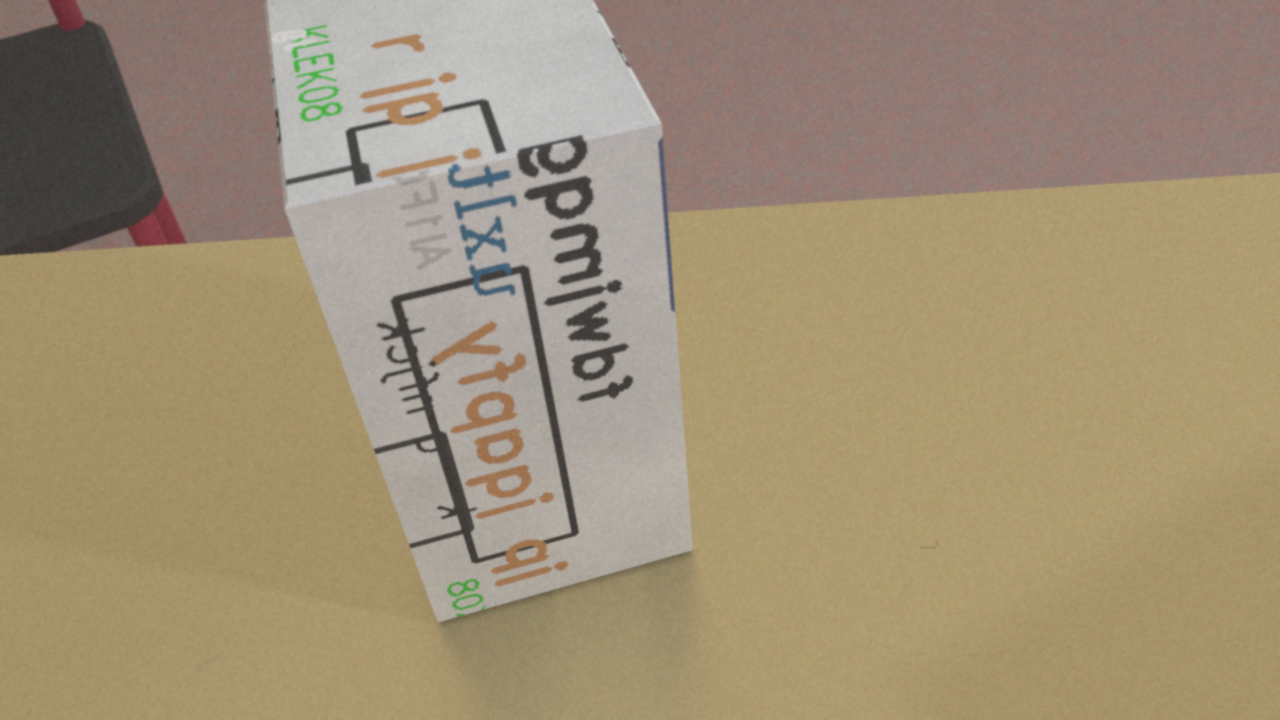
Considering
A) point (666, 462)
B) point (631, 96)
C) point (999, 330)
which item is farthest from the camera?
point (999, 330)

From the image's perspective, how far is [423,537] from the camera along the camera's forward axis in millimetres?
246

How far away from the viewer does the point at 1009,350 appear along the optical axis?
0.32m

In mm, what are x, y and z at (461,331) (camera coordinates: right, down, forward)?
(-33, -5, 210)

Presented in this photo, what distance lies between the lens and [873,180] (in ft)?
5.71

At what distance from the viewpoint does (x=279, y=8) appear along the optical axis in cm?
23.0

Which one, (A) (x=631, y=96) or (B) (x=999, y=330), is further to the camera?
(B) (x=999, y=330)

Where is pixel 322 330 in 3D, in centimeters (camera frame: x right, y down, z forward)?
(-9.7, -0.9, 34.6)

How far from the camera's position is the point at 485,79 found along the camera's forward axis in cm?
20.4

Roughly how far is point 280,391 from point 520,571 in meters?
0.11

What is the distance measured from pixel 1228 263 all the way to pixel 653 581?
200mm

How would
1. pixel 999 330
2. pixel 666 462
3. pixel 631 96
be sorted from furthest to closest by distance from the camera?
pixel 999 330, pixel 666 462, pixel 631 96

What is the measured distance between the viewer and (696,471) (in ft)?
0.97

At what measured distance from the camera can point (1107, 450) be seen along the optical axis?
0.29 meters

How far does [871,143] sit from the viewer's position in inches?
71.27

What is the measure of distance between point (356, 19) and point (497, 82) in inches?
1.61

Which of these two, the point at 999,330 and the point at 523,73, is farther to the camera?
the point at 999,330

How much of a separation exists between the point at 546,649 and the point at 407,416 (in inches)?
2.89

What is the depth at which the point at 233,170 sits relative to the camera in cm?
189.4

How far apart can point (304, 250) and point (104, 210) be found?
969mm

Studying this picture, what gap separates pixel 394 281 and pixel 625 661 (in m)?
0.11

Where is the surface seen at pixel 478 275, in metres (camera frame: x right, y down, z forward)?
(-0.029, -0.015, 0.202)
